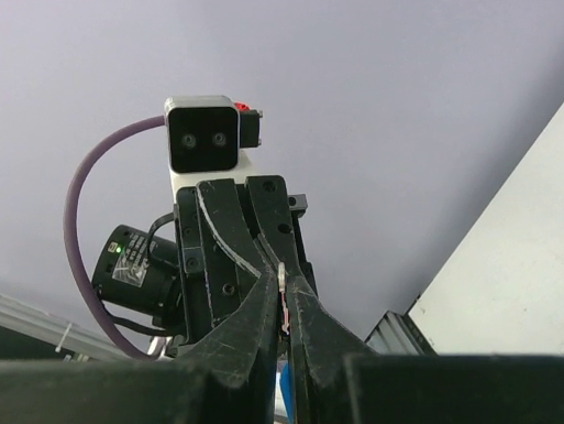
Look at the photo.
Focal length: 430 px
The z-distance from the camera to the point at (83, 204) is 71 cm.
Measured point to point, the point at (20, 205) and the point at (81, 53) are 26 cm apart.
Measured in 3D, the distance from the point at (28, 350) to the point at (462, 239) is 85 cm.
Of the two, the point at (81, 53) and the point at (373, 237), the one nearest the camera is the point at (81, 53).
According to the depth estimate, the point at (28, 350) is 80 cm from the camera.
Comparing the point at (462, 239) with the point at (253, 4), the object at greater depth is the point at (462, 239).
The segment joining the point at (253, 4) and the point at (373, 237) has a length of 44 cm.
